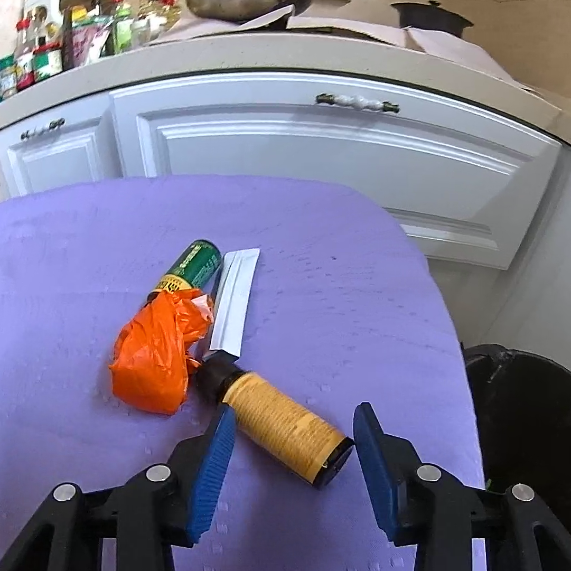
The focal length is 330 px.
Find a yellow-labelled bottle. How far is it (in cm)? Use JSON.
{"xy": [288, 422], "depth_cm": 11.6}
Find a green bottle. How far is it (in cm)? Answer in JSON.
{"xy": [191, 265], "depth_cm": 17.8}
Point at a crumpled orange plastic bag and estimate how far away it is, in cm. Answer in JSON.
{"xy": [153, 354], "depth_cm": 11.8}
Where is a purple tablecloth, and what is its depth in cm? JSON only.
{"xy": [29, 265], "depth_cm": 20.9}
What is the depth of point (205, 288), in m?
0.193
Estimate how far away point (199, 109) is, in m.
0.396
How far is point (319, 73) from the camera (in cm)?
37.7
